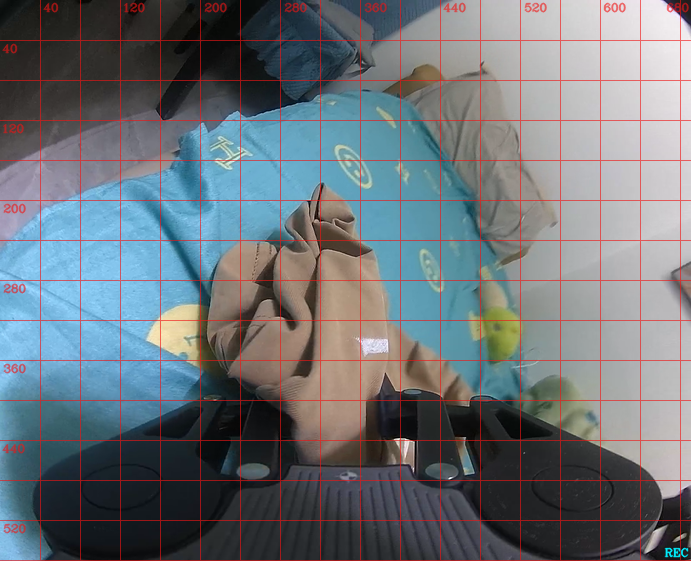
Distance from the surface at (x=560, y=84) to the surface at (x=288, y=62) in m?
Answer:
0.973 metres
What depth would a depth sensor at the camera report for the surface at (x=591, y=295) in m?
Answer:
1.109 metres
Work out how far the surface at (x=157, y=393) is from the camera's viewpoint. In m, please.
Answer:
0.132 metres
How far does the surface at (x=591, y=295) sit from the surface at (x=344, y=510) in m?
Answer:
1.486 metres
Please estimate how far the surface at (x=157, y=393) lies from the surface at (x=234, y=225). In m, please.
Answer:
0.131 metres
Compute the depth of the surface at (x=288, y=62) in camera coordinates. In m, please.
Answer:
0.720 metres
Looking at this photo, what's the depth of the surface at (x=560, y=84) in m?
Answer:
0.809 metres
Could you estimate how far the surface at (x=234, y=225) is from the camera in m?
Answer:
0.218 metres
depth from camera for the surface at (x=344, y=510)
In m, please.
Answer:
0.050 metres
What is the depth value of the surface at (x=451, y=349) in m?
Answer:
0.467 metres
